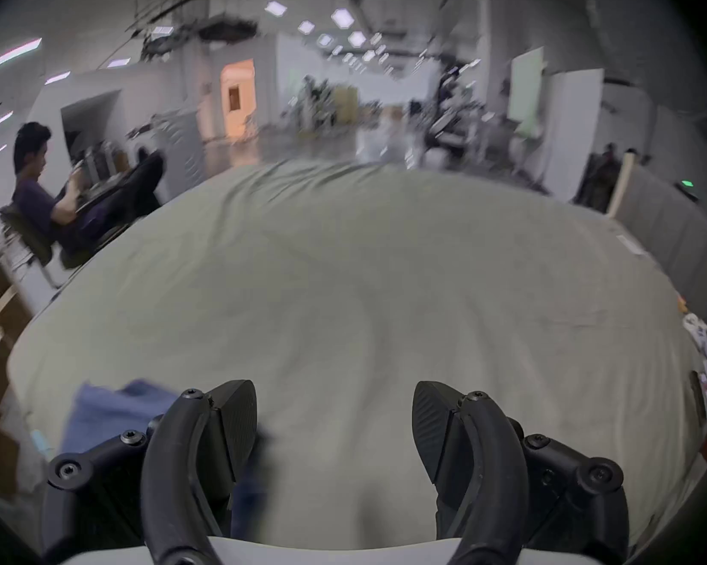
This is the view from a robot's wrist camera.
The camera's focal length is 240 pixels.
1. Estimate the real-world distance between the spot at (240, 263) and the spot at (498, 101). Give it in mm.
The distance is about 6105 mm.
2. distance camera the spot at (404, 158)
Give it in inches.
Roughly 132.0 in from the viewpoint.
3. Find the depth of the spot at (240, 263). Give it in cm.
Close to 37.4 cm.
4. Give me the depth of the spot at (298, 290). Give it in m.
The depth is 0.336 m.
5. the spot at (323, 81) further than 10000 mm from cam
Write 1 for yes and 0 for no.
0
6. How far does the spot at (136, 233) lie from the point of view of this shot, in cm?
I'd estimate 43.9 cm.
